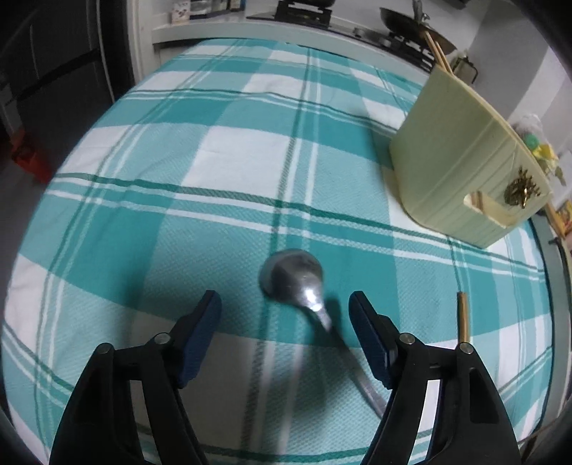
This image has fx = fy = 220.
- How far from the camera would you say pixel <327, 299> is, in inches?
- 5 in or so.
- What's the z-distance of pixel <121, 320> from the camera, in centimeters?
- Pixel <121, 320> sits about 10 cm away.
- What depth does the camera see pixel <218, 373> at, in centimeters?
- Roughly 10 cm.
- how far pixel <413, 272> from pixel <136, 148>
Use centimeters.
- Just about 27 cm.
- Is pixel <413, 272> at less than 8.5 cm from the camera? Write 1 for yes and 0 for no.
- 0
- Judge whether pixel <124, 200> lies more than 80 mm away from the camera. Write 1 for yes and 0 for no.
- 1
